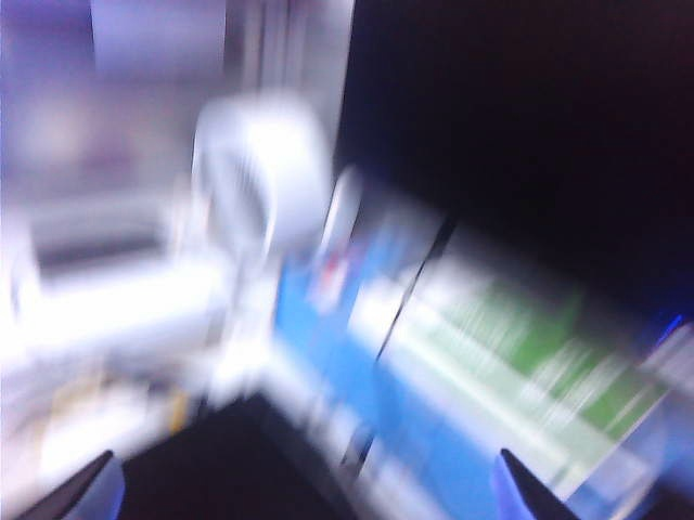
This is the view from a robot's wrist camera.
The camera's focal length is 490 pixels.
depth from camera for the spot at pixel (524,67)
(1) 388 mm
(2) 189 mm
(1)

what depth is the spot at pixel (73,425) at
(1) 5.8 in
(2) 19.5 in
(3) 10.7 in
(2)

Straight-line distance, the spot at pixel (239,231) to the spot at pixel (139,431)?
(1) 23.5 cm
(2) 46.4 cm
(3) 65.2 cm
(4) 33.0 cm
(4)

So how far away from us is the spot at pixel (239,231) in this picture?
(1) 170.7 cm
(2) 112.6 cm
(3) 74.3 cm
(3)

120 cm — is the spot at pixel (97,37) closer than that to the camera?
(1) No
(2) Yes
(2)

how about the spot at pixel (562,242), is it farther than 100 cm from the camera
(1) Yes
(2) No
(2)

